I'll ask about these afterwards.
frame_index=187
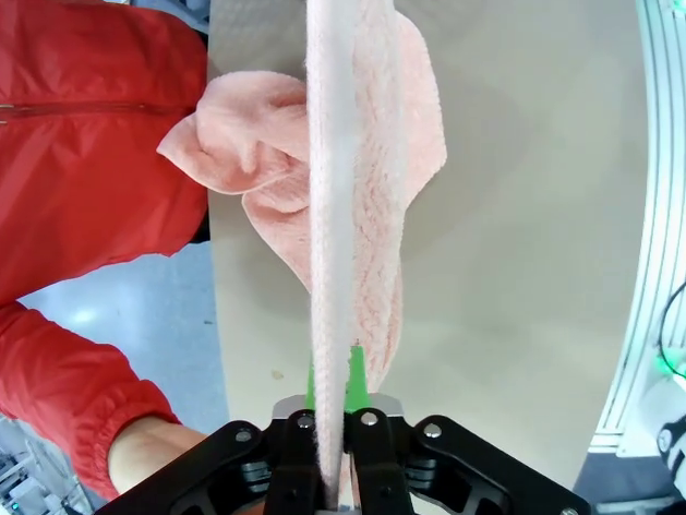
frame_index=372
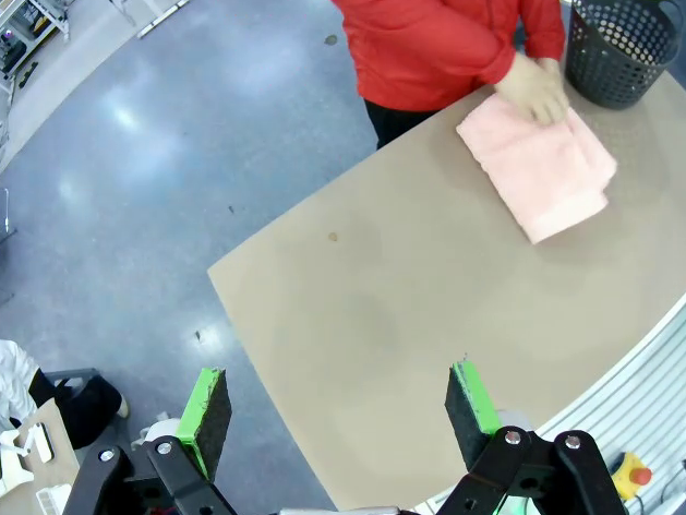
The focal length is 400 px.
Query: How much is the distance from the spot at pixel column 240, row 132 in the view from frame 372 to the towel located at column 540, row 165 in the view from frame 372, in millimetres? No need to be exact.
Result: 1700 mm.
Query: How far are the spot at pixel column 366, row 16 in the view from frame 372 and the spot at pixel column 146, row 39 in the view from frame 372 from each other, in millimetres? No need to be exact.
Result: 2899 mm.
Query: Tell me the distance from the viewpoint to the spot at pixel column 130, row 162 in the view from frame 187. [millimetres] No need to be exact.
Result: 416 mm.
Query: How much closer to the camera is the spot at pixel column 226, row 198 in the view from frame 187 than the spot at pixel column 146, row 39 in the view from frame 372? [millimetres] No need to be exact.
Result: 1960 mm.
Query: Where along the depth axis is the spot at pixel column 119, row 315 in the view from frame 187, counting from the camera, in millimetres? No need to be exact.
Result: 1918 mm.
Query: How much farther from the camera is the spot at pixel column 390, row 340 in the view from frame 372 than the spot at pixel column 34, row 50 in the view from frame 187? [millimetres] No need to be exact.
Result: 411 mm.
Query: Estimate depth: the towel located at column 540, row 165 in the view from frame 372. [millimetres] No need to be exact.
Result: 616 mm.
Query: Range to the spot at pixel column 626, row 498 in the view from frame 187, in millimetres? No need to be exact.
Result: 1500 mm.
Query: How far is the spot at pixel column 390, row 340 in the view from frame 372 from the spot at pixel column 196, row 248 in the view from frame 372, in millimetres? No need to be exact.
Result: 1441 mm.
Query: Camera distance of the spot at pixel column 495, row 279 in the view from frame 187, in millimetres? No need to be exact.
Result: 466 mm.
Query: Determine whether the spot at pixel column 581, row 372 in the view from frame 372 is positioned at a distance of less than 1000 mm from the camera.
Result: Yes.
